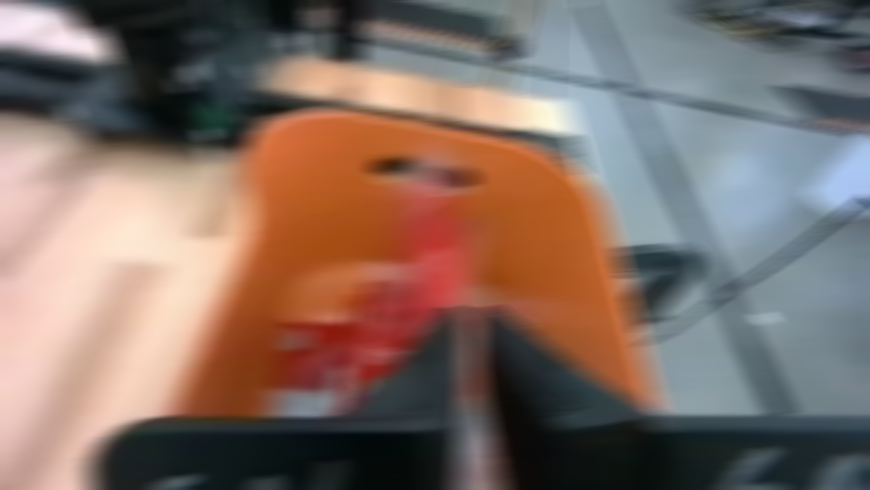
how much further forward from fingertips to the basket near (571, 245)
around 13.4 centimeters
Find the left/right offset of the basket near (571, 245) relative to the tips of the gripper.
6.7 centimeters right
